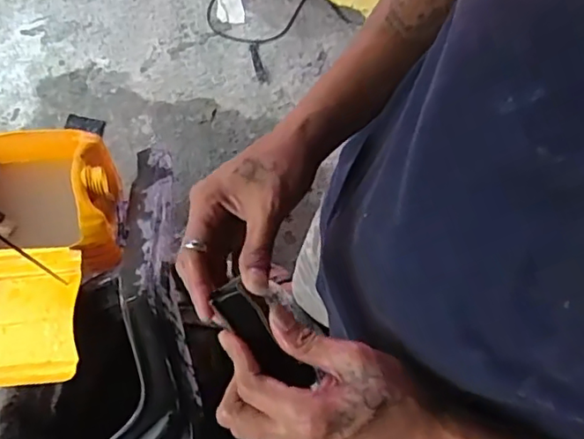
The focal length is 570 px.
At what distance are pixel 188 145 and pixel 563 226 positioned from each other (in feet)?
4.728

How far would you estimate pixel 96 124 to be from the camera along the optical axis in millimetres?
1668

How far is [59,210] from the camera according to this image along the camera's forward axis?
1.152 m

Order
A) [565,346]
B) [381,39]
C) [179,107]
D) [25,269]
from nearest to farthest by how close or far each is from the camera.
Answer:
[565,346]
[381,39]
[25,269]
[179,107]

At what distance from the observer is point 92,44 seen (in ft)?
5.745

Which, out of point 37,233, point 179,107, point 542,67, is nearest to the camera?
point 542,67

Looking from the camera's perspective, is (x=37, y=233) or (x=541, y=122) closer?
(x=541, y=122)

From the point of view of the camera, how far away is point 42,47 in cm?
173.9

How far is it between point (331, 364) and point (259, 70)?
147.1cm

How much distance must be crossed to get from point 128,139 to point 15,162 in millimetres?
556

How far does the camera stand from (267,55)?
1.746 meters

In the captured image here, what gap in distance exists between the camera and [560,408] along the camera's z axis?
30.9 cm

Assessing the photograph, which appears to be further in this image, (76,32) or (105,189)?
(76,32)

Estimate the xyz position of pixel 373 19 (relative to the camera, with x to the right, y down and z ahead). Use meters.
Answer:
(0.063, -0.156, 0.452)

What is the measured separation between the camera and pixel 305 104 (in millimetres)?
428

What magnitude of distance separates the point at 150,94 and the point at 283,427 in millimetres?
1507

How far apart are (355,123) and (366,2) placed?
2.902 ft

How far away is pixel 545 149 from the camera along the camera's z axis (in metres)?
0.268

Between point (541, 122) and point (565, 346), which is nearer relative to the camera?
point (541, 122)

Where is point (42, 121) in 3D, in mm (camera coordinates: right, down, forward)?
(-745, -294, 1646)

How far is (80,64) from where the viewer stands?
172.9 centimetres

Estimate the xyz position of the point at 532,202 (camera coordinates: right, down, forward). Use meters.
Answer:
(0.114, -0.008, 0.282)

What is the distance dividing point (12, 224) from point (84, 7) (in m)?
0.999
